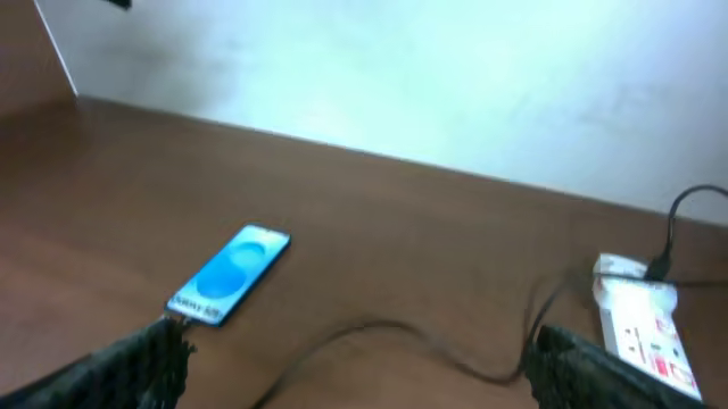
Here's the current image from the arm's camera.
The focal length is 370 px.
Before I go further, how long is the phone located at (206,300)?
Approx. 15.4 centimeters
